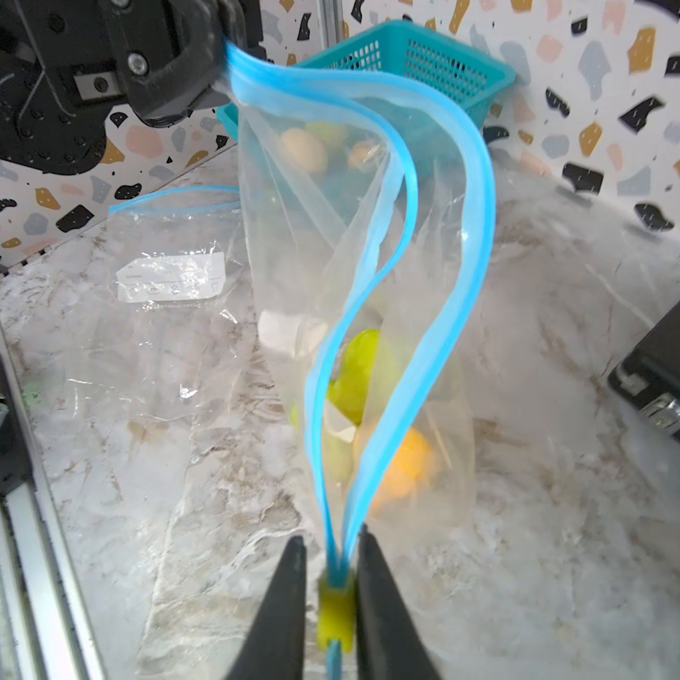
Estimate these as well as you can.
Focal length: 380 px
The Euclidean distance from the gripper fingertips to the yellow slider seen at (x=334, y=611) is 1.2 cm.
